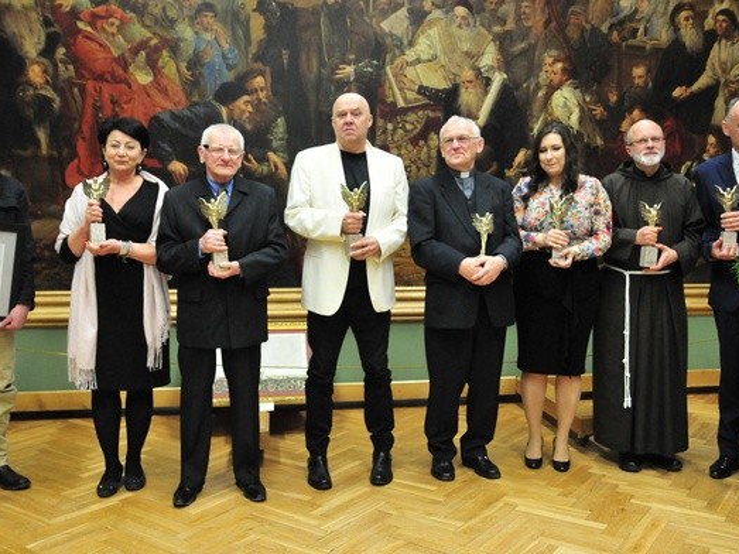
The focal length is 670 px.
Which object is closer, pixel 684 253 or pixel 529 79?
pixel 684 253

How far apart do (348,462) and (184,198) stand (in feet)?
6.85

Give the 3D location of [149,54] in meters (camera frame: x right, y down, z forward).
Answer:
(-1.84, -1.86, 5.65)

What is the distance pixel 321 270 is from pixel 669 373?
2321mm

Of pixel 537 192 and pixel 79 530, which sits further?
pixel 537 192

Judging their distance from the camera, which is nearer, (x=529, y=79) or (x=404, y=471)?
(x=404, y=471)

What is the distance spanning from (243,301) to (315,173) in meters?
0.85

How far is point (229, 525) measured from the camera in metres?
3.54

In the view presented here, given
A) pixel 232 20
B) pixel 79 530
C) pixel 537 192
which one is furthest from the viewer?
pixel 232 20

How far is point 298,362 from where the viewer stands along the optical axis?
5.67m

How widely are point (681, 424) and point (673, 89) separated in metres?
3.56

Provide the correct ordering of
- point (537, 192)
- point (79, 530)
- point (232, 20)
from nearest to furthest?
point (79, 530)
point (537, 192)
point (232, 20)

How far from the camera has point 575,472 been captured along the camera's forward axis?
4309mm

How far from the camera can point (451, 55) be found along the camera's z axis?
5.96 m

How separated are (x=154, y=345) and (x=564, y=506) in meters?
2.46

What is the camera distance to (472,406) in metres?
4.22

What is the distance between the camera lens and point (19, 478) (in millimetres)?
4117

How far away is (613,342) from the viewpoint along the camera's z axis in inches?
169

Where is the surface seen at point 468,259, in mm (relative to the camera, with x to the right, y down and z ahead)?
(570, -102, 3865)

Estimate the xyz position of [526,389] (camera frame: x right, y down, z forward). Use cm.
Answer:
(103, 74, 440)

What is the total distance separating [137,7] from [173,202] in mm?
2796

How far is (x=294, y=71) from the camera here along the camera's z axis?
18.9 ft

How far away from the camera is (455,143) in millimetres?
3925
